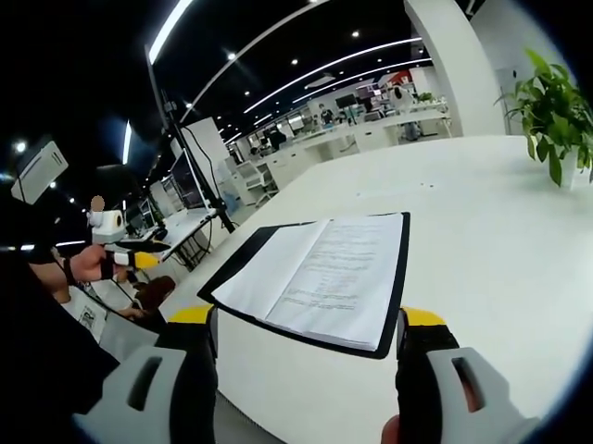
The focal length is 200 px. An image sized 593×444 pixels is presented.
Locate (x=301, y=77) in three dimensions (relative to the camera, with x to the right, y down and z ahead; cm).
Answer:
(-7.3, -399.4, 413.0)

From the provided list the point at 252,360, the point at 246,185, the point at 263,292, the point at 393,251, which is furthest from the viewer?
the point at 246,185

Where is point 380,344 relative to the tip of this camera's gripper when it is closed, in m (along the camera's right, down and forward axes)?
(0.088, 0.081, 0.067)

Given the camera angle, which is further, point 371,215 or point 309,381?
point 371,215

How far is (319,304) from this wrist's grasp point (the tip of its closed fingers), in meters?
0.17

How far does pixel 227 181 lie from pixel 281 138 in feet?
6.18

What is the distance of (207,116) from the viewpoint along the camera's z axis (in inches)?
162.61

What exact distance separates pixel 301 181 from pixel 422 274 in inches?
32.83

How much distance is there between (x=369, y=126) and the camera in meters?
2.36

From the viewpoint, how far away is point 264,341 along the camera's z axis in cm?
26.5

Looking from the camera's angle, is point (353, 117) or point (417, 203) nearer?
point (417, 203)

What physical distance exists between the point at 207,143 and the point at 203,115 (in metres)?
0.93

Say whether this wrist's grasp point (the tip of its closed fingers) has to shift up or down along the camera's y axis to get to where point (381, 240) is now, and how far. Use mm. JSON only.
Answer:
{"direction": "up", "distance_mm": 36}

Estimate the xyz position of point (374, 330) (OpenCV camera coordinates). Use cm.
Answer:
(8.7, 12.9, 20.6)

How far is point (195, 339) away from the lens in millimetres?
96

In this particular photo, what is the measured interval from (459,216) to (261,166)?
11.059 ft

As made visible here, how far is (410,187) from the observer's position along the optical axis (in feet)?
1.61

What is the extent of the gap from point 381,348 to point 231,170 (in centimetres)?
394.6

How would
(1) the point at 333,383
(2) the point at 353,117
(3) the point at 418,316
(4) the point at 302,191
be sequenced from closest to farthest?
(3) the point at 418,316
(1) the point at 333,383
(4) the point at 302,191
(2) the point at 353,117

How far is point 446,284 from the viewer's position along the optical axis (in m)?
0.21

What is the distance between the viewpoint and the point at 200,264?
62.9 centimetres

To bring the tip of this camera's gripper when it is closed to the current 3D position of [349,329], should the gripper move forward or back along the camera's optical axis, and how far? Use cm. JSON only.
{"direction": "forward", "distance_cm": 9.2}

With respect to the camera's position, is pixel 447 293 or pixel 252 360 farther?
pixel 252 360

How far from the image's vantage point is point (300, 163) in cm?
271.3

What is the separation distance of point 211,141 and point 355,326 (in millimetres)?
5036

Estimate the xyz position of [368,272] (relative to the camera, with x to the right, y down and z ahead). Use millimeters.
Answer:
(103, 74, 297)

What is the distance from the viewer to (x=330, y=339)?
223mm
